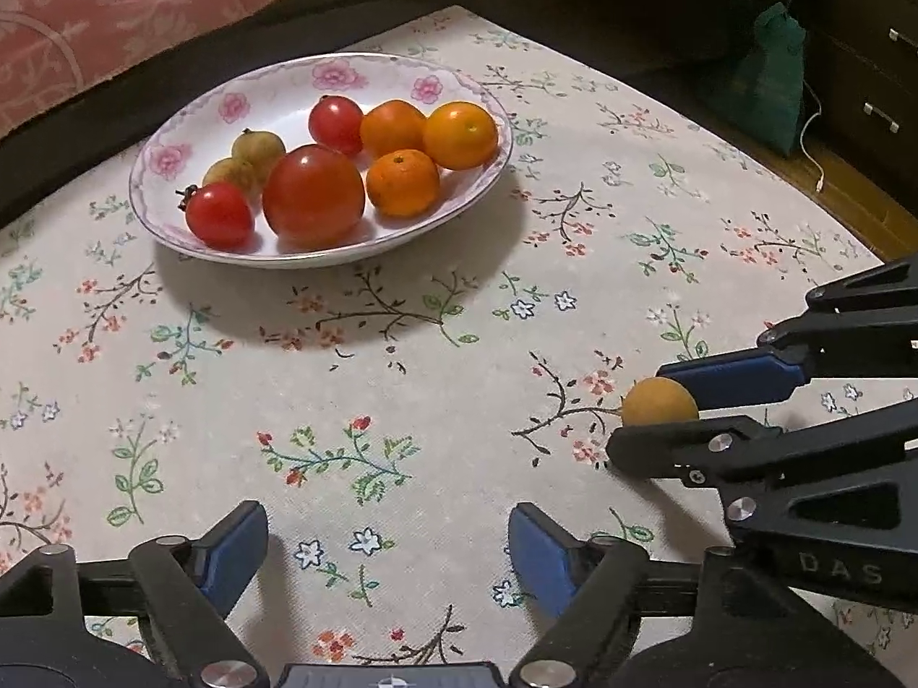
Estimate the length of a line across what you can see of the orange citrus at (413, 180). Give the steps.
True size ≈ 3.2 cm
Endpoints: (368, 197), (438, 171)
Apparent size = √((438 - 368)² + (197 - 171)²) = 75 px
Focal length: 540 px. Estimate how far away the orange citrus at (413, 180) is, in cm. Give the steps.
Depth = focal length × true size / apparent size = 540 × 3.2 / 75 = 23.0 cm
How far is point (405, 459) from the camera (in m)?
0.181
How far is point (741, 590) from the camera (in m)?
0.074
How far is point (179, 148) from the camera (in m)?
0.256
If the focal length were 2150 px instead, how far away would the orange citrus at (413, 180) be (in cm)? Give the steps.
Depth = focal length × true size / apparent size = 2150 × 3.2 / 75 = 91.7 cm
